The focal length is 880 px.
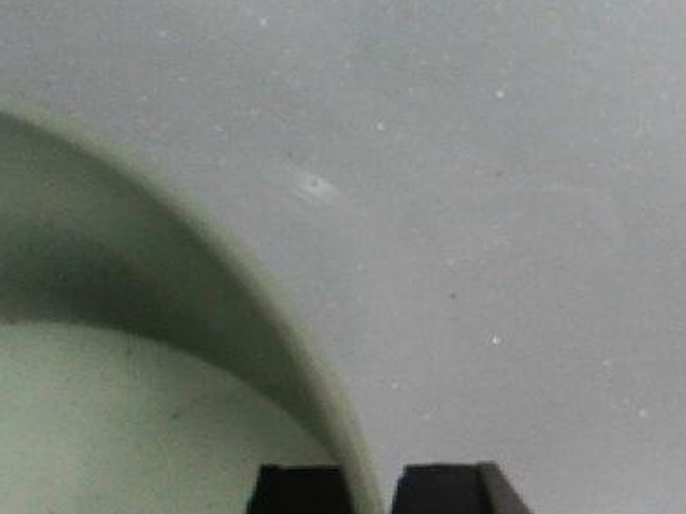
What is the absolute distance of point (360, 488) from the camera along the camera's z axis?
10.9 centimetres

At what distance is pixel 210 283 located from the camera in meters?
0.15

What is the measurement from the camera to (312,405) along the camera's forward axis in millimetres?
153

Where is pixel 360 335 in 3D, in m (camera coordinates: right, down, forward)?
(0.003, 0.014, 0.155)

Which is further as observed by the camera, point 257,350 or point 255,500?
point 257,350

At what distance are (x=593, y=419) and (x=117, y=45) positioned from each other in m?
0.11

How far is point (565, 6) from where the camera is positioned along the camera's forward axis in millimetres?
148

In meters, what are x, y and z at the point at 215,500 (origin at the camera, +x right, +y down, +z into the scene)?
(-0.022, 0.042, 0.151)

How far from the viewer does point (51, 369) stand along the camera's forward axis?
155 mm

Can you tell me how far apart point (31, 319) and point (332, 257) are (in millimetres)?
54

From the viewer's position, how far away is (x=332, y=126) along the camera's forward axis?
0.509ft

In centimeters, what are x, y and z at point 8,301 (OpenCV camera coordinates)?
(-5.8, 0.8, 15.4)

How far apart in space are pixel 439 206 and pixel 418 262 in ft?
0.03

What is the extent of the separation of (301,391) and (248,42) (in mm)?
62

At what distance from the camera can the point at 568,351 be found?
5.86 inches

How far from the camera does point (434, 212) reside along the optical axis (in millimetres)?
152

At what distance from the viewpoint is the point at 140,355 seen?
15.4 cm

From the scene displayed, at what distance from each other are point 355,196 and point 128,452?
0.06 meters

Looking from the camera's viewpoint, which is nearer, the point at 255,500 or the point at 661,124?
the point at 255,500

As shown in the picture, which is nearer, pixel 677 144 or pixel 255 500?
pixel 255 500
